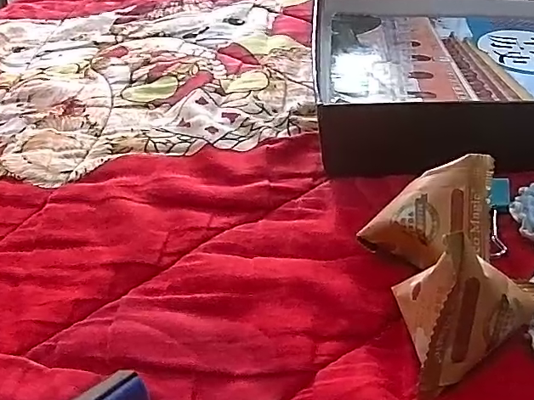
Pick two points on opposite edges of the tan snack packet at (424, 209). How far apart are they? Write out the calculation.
Actual span ~ 4.4 cm
Opposite edges: (384, 208), (490, 213)
Span in pixels = sqrt((490 - 384)**2 + (213 - 208)**2) = 106 px
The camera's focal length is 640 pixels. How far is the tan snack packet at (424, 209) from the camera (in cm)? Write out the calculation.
Distance from the camera = focal length * actual span / span in pixels = 640 * 4.4 / 106 = 26.6 cm
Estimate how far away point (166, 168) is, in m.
0.330
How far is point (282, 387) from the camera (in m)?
0.219
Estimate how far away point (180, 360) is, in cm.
22.8
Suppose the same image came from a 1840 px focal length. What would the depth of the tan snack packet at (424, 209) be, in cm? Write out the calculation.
Distance from the camera = focal length * actual span / span in pixels = 1840 * 4.4 / 106 = 76.4 cm
